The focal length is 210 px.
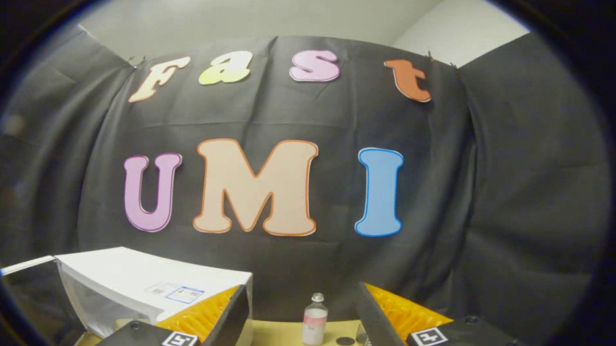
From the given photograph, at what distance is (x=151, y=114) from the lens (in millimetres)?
658

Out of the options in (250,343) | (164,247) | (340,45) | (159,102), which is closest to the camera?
(250,343)

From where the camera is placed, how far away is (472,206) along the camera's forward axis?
686mm

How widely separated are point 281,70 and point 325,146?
0.423 meters

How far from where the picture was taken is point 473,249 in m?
0.614

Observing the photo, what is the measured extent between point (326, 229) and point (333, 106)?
466mm

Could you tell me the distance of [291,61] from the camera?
76.4cm

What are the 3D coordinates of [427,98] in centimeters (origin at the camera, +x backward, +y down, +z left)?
(-76.3, -39.1, -52.2)

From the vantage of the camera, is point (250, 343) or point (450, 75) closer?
point (250, 343)

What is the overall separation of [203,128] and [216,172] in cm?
19.4

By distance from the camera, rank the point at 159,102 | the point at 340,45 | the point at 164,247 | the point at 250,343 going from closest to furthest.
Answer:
the point at 250,343
the point at 164,247
the point at 159,102
the point at 340,45

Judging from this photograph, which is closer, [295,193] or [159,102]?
[295,193]

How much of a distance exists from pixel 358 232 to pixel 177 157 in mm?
649

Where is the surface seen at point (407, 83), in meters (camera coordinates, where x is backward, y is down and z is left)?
(-0.774, -0.467, -0.435)

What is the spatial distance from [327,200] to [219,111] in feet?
1.647

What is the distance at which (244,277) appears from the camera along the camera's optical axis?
1.280ft

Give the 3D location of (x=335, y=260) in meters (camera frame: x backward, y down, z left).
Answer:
(-0.571, 0.297, -0.086)

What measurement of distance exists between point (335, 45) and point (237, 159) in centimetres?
76.1

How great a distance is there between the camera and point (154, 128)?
63.7 cm

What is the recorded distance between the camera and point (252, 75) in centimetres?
72.4

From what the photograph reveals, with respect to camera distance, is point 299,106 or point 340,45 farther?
point 340,45

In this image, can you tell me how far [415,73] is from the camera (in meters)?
0.805

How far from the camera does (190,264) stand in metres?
0.408
